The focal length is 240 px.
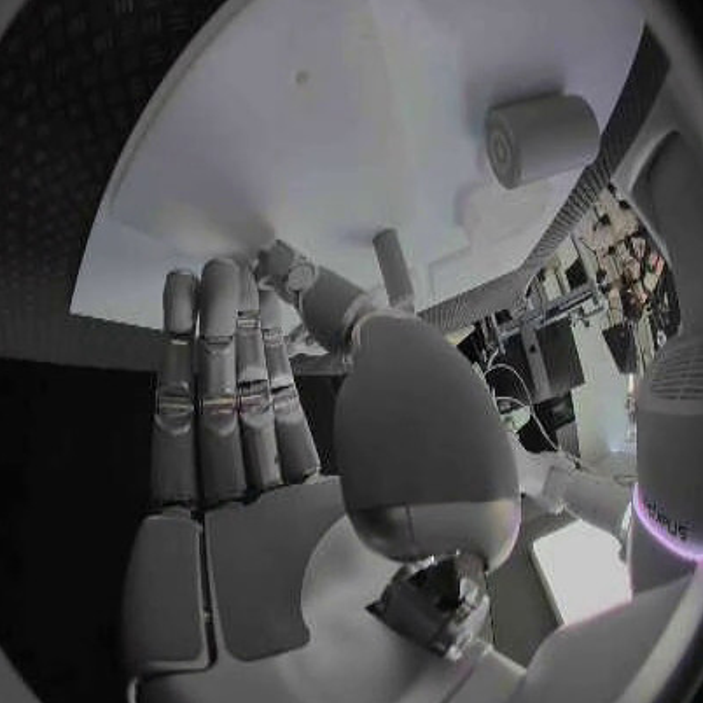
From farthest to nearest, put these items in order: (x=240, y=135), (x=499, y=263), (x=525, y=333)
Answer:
(x=525, y=333) → (x=499, y=263) → (x=240, y=135)

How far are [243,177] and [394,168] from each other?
0.07 meters

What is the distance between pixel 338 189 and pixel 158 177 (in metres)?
0.08

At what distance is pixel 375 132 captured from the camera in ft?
0.27

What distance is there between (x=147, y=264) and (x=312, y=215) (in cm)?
9.4

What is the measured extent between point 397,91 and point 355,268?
0.364 feet

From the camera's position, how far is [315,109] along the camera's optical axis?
0.211ft

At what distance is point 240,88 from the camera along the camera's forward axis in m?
0.05

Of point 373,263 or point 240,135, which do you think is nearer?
point 240,135

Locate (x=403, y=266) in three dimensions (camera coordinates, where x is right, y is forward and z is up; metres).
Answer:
(0.031, 0.134, 0.040)

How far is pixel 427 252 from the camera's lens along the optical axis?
0.20 metres

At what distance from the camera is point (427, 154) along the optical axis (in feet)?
0.33

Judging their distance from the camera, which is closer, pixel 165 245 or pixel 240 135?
pixel 240 135

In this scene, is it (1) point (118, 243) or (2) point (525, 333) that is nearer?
(1) point (118, 243)

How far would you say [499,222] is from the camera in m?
0.18

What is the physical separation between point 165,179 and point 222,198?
0.083 feet

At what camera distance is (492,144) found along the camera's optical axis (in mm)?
92

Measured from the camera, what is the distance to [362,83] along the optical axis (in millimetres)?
62

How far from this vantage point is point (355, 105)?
6.8 centimetres

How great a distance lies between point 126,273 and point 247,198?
85 mm

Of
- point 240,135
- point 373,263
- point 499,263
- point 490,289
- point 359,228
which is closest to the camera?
point 240,135

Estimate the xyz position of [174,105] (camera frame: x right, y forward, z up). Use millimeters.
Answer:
(-51, 41, 59)

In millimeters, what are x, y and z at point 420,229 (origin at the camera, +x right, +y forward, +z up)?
(53, 164, 72)
